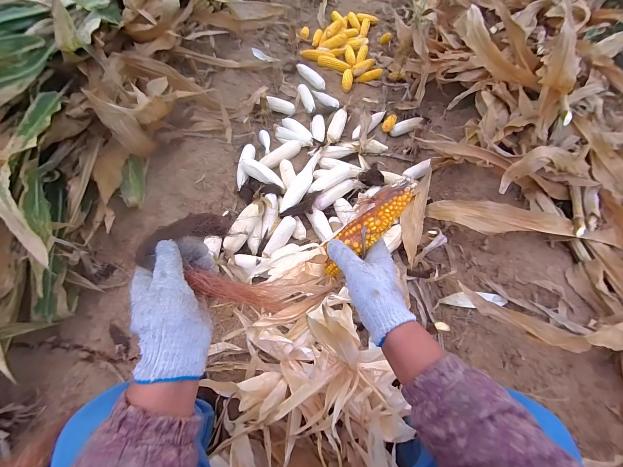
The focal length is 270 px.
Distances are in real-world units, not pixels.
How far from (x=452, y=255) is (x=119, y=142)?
1.307 metres

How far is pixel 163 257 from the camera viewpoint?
11.63 inches

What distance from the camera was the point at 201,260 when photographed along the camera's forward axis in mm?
336

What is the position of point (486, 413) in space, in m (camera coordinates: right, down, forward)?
(0.171, 0.176, 0.260)

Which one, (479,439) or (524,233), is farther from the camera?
(524,233)

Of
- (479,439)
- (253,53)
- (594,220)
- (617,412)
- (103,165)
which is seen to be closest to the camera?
(479,439)

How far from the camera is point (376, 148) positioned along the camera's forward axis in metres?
1.141

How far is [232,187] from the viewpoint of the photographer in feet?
3.299

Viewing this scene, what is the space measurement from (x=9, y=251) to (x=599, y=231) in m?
1.759

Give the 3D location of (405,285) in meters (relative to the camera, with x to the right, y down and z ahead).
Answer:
(0.284, 0.157, 0.802)

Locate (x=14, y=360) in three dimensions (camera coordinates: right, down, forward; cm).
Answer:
(-78.1, 33.4, 69.8)

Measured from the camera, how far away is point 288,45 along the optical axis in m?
1.506

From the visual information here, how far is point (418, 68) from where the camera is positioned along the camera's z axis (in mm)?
1176

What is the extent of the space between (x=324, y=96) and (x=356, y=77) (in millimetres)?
288

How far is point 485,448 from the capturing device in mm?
251

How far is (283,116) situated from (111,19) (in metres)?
0.691

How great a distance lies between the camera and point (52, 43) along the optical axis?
81.2cm

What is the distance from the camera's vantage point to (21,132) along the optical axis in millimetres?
724

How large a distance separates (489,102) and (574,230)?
573 mm

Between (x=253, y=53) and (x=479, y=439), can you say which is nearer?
(x=479, y=439)

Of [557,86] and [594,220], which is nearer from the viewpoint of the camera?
[557,86]

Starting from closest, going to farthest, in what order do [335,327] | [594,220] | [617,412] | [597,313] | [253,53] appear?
[335,327], [617,412], [597,313], [594,220], [253,53]

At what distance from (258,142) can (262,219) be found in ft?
1.292
